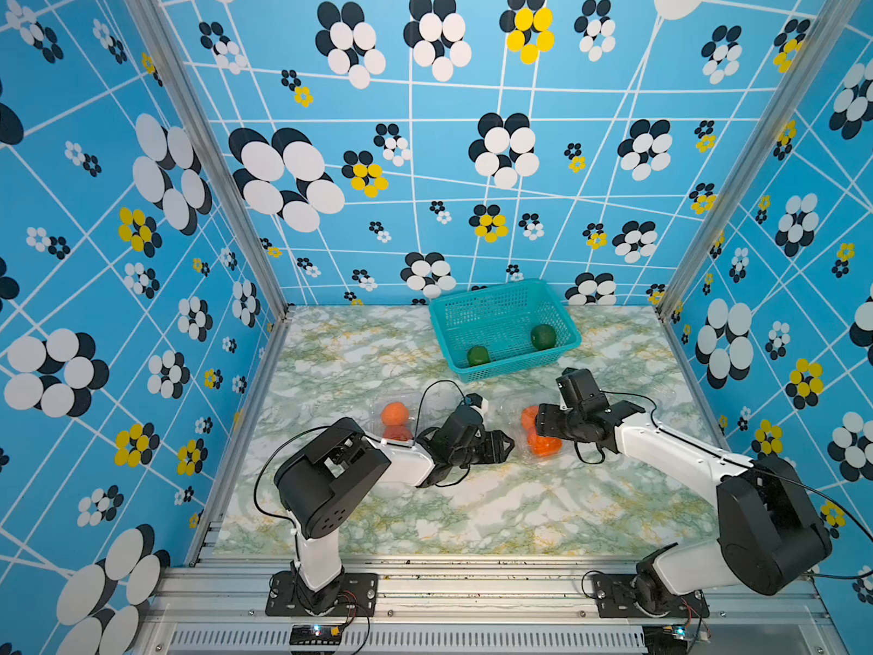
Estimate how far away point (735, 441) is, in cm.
98.9
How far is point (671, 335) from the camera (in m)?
1.223
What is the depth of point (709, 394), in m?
1.075
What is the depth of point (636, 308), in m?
1.230
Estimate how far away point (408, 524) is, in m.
0.839
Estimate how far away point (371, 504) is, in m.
0.865
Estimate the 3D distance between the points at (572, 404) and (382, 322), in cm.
65.6
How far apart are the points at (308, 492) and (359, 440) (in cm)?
9.4
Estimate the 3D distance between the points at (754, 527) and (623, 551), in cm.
43.2
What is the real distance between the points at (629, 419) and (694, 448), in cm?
11.2
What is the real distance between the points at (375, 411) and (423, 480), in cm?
34.0
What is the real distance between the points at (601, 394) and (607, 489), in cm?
30.0
